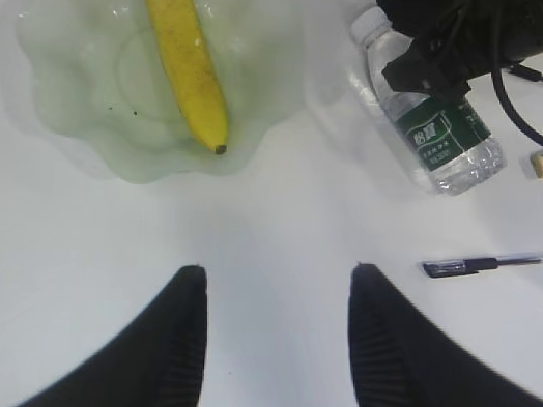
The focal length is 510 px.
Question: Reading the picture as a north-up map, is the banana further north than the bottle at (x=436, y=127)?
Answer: Yes.

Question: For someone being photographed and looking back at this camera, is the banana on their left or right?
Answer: Right.

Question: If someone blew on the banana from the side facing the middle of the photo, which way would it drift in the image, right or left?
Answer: Left.

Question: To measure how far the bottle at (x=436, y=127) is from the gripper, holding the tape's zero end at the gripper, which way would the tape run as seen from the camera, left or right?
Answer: Right.

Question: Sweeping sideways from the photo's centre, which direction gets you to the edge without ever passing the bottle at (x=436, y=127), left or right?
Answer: Left.

